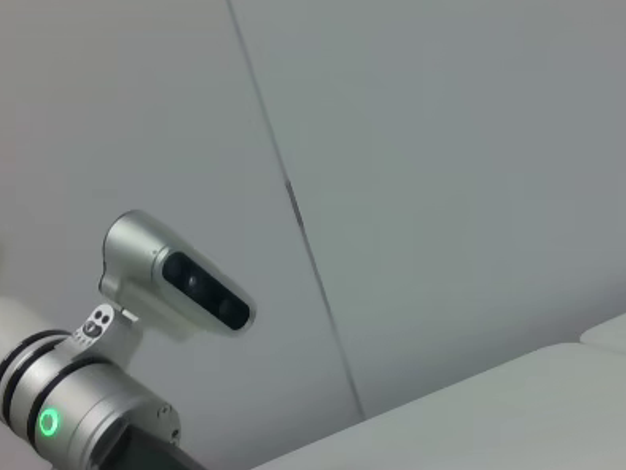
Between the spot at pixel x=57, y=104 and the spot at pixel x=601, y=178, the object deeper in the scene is the spot at pixel x=601, y=178.
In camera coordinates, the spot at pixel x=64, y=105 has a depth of thirty-three inches.
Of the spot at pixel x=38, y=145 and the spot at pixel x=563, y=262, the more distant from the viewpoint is the spot at pixel x=563, y=262.
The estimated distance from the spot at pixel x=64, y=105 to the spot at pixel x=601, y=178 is twenty-one inches.
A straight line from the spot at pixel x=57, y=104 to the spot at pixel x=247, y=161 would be seven inches long.
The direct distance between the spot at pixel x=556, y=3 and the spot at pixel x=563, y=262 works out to ten inches.
